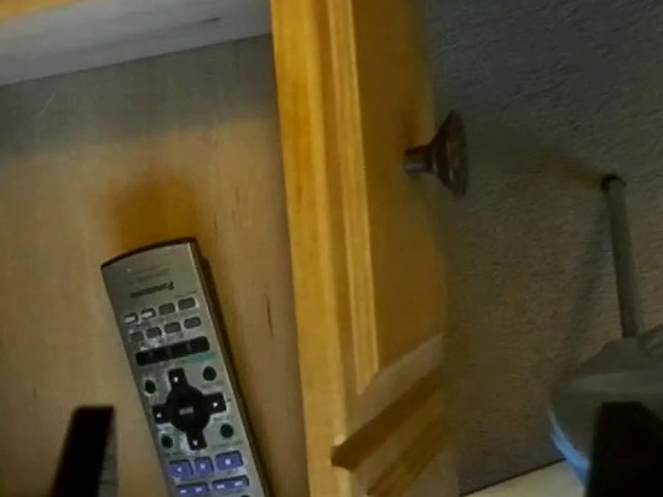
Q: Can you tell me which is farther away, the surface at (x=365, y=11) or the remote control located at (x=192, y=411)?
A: The remote control located at (x=192, y=411)
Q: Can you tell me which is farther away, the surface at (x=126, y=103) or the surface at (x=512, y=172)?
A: The surface at (x=512, y=172)
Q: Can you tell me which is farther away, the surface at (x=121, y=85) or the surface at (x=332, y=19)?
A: The surface at (x=121, y=85)
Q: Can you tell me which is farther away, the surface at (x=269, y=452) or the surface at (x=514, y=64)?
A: The surface at (x=514, y=64)
